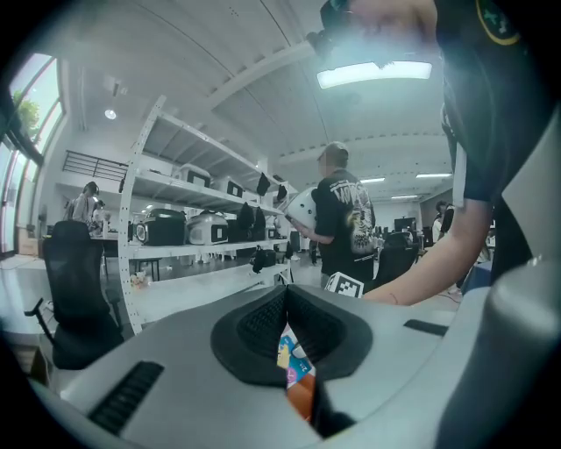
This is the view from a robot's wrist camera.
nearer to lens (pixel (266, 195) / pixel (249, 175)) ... Pixel (249, 175).
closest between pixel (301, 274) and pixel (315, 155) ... Pixel (315, 155).
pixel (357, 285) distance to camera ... 0.25 m.
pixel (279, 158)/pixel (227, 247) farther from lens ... Pixel (279, 158).
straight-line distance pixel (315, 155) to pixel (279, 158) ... 0.87 m.
